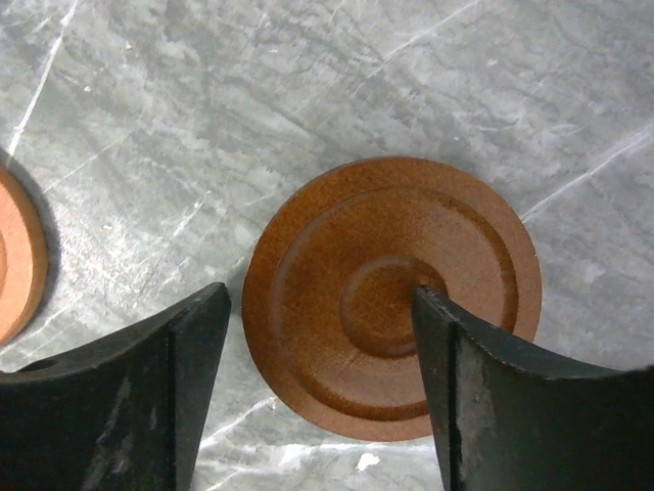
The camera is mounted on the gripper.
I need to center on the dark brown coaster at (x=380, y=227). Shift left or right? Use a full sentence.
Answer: To grasp the dark brown coaster at (x=380, y=227), the jaws have to slide right.
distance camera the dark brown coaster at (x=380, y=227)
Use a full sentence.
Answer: The z-distance from the camera to the dark brown coaster at (x=380, y=227) is 14.2 centimetres.
